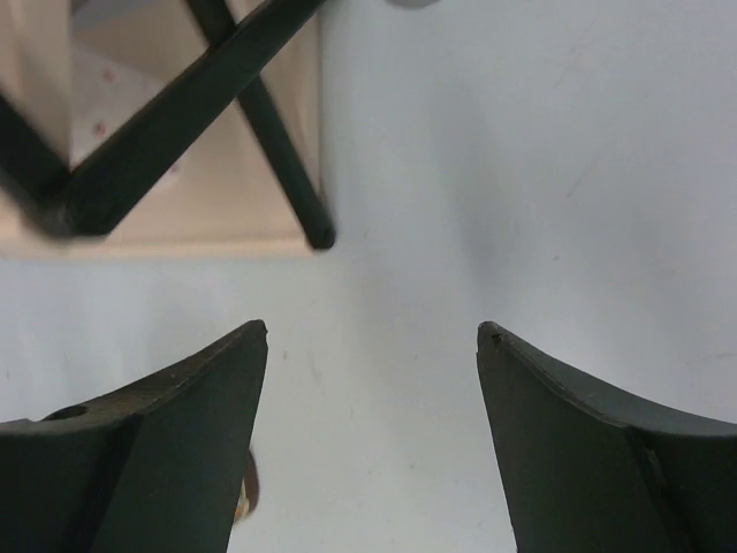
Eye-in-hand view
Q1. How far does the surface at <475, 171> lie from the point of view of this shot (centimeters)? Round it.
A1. 33

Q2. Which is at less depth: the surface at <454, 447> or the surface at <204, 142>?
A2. surface at <454, 447>

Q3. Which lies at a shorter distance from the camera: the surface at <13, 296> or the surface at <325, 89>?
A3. surface at <325, 89>

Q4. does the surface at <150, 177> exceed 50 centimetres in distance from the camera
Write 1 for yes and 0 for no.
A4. 0

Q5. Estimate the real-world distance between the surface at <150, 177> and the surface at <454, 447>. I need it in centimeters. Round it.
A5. 27

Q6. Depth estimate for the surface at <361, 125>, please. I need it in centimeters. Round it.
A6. 36

